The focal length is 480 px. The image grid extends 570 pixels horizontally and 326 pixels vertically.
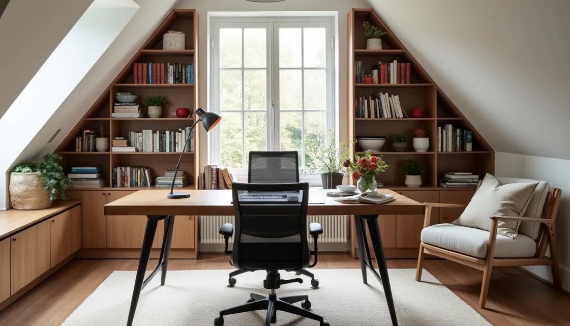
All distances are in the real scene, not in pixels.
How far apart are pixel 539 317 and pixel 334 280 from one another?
151 cm

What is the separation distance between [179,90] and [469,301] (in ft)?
11.2

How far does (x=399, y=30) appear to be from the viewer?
4801 millimetres

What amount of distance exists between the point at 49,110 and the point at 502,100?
3.74m

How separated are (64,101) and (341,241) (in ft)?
9.88

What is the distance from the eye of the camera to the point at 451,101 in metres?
5.01

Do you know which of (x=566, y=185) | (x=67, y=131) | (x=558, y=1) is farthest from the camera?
(x=67, y=131)

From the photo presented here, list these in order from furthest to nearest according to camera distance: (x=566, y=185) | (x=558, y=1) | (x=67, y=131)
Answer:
(x=67, y=131)
(x=566, y=185)
(x=558, y=1)

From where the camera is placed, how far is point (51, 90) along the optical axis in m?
3.98

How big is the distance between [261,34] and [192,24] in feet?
2.44

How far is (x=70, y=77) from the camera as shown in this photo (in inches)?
156

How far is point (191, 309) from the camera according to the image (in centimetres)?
347

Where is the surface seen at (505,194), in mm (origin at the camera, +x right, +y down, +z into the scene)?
(1787, 255, 3979)

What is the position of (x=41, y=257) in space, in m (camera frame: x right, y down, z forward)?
(-2.01, 0.78, 3.93)

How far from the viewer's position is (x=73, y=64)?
13.0ft

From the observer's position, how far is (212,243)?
506cm

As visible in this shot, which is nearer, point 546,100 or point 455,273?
point 546,100

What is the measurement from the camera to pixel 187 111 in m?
4.96

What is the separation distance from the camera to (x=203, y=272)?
4.36 m

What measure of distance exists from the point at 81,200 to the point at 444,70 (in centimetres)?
373

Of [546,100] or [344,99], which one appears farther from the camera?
[344,99]

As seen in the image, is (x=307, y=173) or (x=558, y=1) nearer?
(x=558, y=1)

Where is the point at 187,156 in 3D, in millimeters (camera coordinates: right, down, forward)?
(-1043, -66, 5109)
